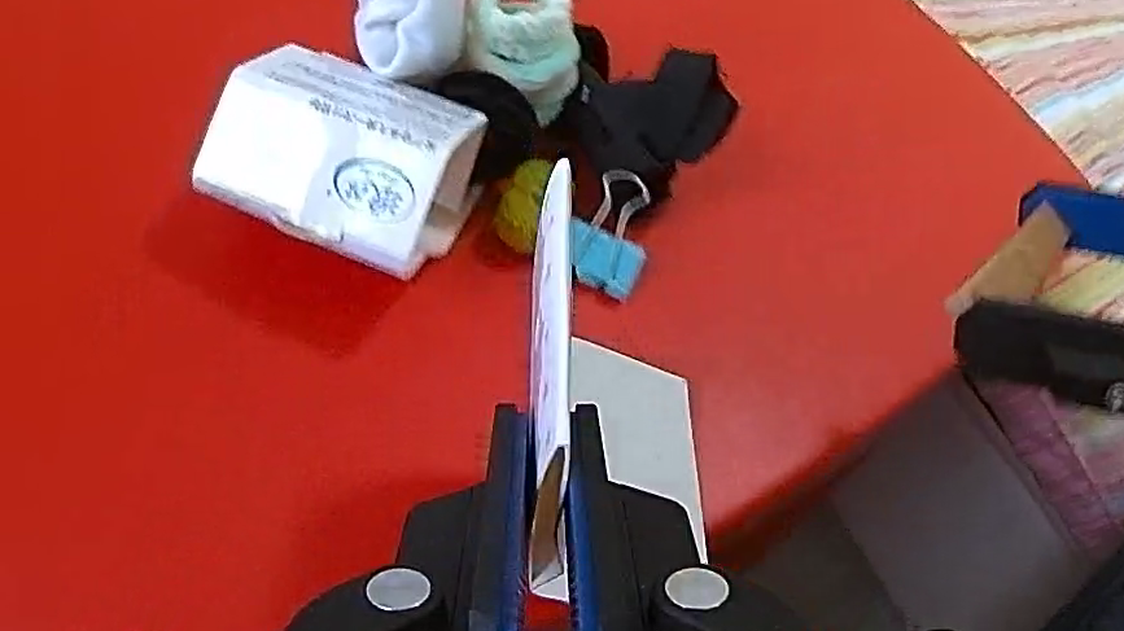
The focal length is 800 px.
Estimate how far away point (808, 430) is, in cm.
22.0
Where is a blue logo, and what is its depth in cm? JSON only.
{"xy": [375, 188], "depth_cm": 19.3}
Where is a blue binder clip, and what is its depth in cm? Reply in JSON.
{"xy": [604, 258], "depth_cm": 23.2}
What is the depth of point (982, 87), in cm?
38.5
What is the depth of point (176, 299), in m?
0.201
